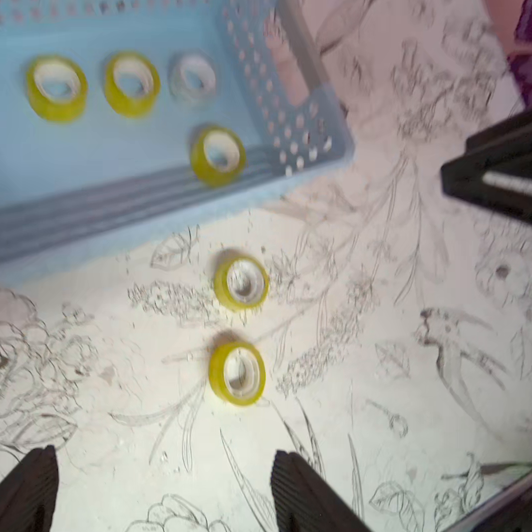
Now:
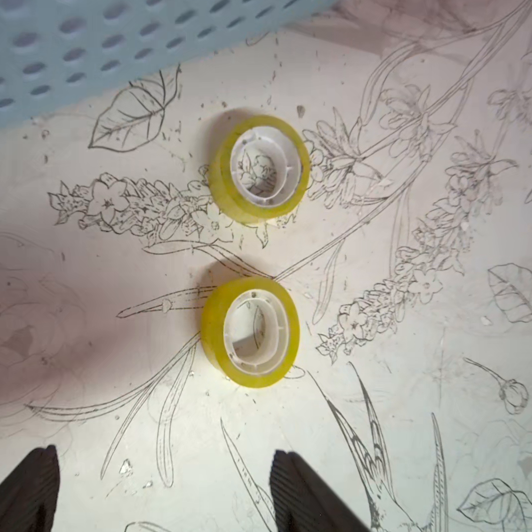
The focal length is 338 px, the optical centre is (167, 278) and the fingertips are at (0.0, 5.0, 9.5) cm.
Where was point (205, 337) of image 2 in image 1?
[212, 377]
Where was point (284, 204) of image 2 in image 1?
[256, 301]
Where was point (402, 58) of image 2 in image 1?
[317, 223]
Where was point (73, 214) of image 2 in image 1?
[140, 302]
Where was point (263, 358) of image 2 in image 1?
[245, 392]
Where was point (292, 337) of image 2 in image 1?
[261, 379]
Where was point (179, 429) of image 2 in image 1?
[195, 434]
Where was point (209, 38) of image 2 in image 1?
[216, 215]
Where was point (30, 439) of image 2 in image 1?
[109, 435]
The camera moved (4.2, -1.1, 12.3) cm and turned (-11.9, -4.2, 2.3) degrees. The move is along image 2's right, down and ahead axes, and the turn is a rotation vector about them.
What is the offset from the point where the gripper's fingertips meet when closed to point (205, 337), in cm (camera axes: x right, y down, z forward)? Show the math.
Same point in image 1: (212, 377)
Lens distortion: small, but non-square pixels can throw off triangulation
Depth by eye ≈ 16.3 cm
Right of the camera ≈ 1.9 cm
Down from the camera ≈ 2.7 cm
From the fingertips = (right, down, depth) - fingertips = (1.9, 2.7, 16.3) - (0.0, 5.0, 9.5) = (1.9, -2.3, 6.8) cm
Between the fingers? no
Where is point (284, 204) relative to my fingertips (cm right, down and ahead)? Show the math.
Same point in image 1: (256, 301)
Lens distortion: small, but non-square pixels can throw off triangulation
Depth by eye ≈ 15.8 cm
Right of the camera ≈ 5.5 cm
Down from the camera ≈ -3.3 cm
From the fingertips = (right, down, depth) - fingertips = (5.5, -3.3, 15.8) - (0.0, 5.0, 9.5) = (5.5, -8.3, 6.3) cm
Between the fingers? no
